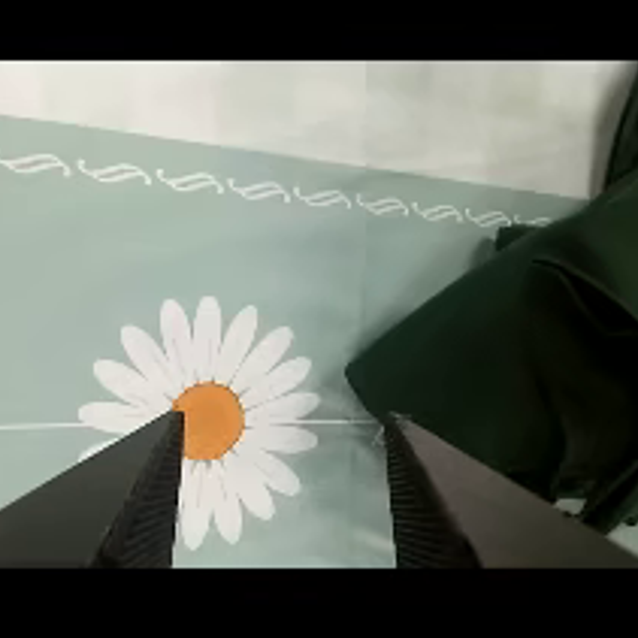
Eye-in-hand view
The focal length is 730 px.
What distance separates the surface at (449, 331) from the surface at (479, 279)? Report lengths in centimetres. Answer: About 2.8 centimetres, straight-line.
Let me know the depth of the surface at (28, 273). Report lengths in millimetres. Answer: 306 millimetres, roughly.
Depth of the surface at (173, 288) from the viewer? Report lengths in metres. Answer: 0.334 metres, roughly.
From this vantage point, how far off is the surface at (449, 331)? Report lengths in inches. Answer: About 13.4 inches.
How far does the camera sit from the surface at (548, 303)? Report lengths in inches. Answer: That's 12.6 inches.
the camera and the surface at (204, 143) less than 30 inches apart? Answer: yes
